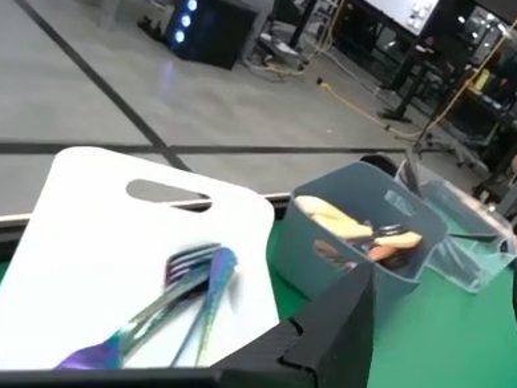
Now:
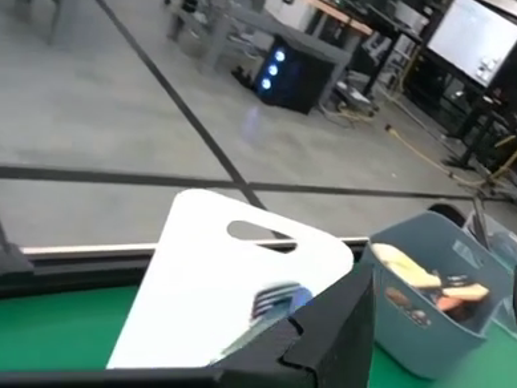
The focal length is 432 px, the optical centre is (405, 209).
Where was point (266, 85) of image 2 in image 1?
[179, 38]
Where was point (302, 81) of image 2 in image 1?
[220, 33]
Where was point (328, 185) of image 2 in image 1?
[260, 144]
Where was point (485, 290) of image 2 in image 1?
[418, 236]
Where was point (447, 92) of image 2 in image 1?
[379, 42]
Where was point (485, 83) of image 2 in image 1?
[417, 31]
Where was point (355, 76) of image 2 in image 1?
[280, 26]
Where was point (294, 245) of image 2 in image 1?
[209, 204]
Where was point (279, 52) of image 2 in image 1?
[191, 0]
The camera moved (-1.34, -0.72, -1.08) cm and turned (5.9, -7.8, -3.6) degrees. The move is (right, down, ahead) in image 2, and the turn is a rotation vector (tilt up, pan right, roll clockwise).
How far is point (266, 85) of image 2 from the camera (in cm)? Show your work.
Match in image 1: (179, 38)
Lens distortion: small
With the camera's turn undone = (179, 38) rotated by (-5.9, 7.8, 3.6) degrees = (264, 85)
Disparity in x = 264 - 266 = -2 px, too small to triangulate
Depth ~ 325.7 cm
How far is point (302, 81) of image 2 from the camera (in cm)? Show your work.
Match in image 1: (220, 33)
Lens distortion: small
With the camera's turn undone = (220, 33) rotated by (-5.9, 7.8, 3.6) degrees = (300, 81)
Disparity in x = 300 - 302 = -2 px, too small to triangulate
Depth ~ 336.5 cm
